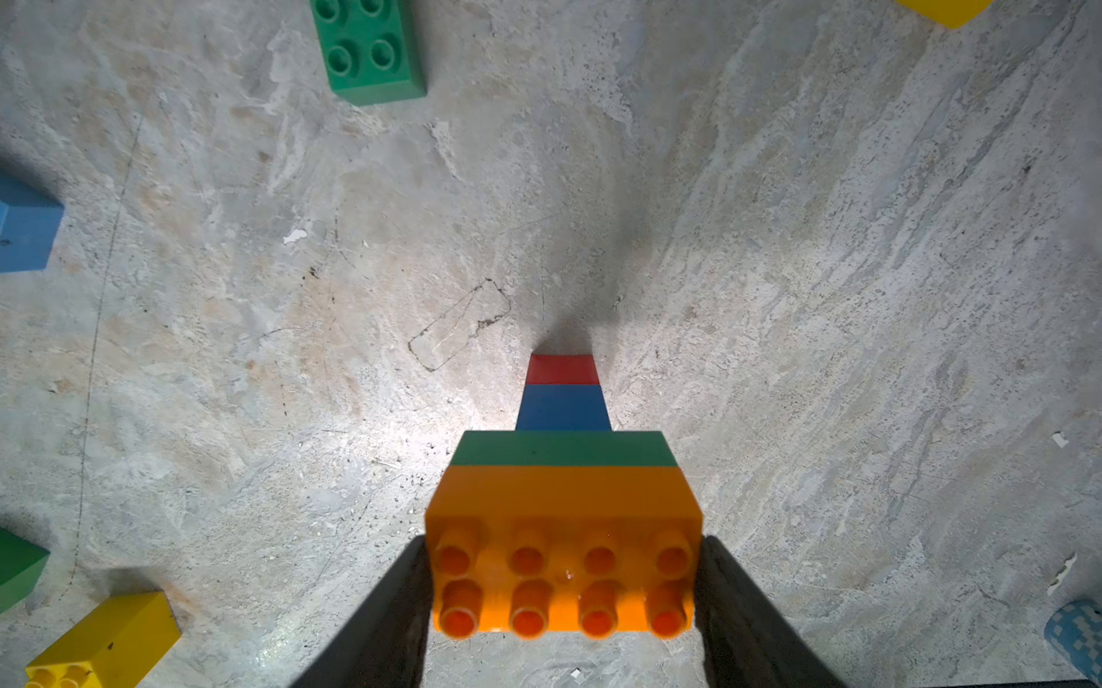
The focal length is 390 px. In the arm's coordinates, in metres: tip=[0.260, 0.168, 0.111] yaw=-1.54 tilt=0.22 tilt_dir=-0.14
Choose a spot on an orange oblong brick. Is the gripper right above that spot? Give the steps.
Orange oblong brick: pixel (563, 554)
Spot straight below the gripper: (563, 560)
Gap right in the image ≈ 0.000 m
Gap up in the image ≈ 0.006 m
Image right, in the arm's axes = (cos(yaw), sin(yaw)) = (cos(-1.54), sin(-1.54)) = (0.031, -1.000)
Image up, in the arm's axes = (-sin(yaw), cos(yaw)) = (1.000, 0.031)
Move = gap right * image right + gap up * image up = 0.000 * (0.031, -1.000) + 0.006 * (1.000, 0.031) = (0.006, 0.000) m
Goal = tip + move = (0.260, 0.168) + (0.006, 0.000) = (0.266, 0.168) m
Length of the move = sqrt(0.006^2 + 0.000^2) = 0.006 m
Lined up (within 0.02 m)? 0.006 < 0.02, so yes
